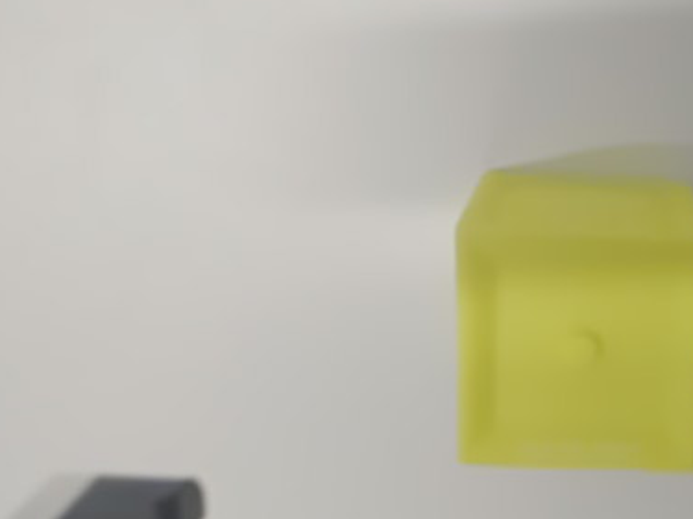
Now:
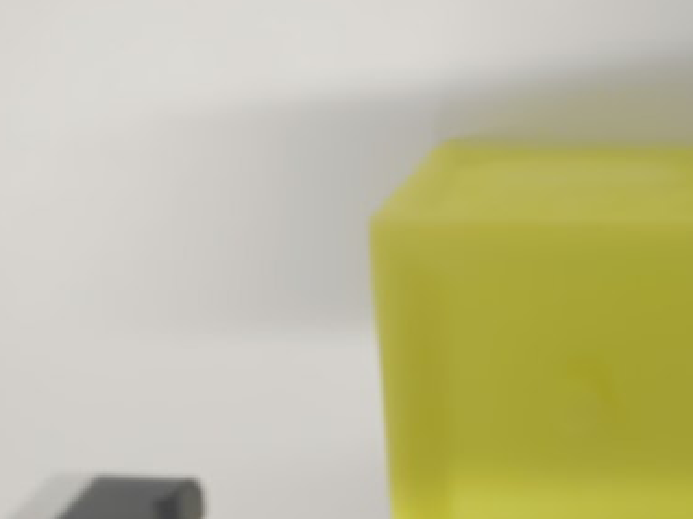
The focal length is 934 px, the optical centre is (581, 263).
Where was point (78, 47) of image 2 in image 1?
[238, 97]
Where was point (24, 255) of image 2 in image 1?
[186, 241]
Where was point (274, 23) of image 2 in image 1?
[376, 87]
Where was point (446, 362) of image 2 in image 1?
[498, 322]
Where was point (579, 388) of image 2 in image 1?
[580, 342]
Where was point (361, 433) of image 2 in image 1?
[417, 378]
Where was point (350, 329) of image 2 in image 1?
[414, 303]
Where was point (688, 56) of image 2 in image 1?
[662, 122]
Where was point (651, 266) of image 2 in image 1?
[629, 267]
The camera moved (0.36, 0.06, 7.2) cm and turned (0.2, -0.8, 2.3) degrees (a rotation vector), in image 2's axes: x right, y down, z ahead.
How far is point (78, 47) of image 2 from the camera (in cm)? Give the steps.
Match in image 1: (238, 97)
Lens distortion: small
Corrected for the turn = (238, 97) rotated by (-0.2, 0.8, -2.3) degrees = (247, 115)
Disparity in x = 247 - 78 = 169 px
Pixels from centre = 247 - 581 = -334 px
Depth = (focal length × move right - pixels from centre × move ahead) / disparity = (934 × 0.36 - (-334) × 7.2) / 169 = (336.24 - (-2404.8)) / 169 = 2741.04 / 169 = 16.2 cm
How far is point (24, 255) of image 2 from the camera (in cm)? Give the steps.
Match in image 1: (186, 241)
Lens distortion: small
Corrected for the turn = (186, 241) rotated by (-0.2, 0.8, -2.3) degrees = (201, 260)
Disparity in x = 201 - 24 = 177 px
Pixels from centre = 201 - 581 = -380 px
Depth = (focal length × move right - pixels from centre × move ahead) / disparity = (934 × 0.36 - (-380) × 7.2) / 177 = (336.24 - (-2736)) / 177 = 3072.24 / 177 = 17.4 cm
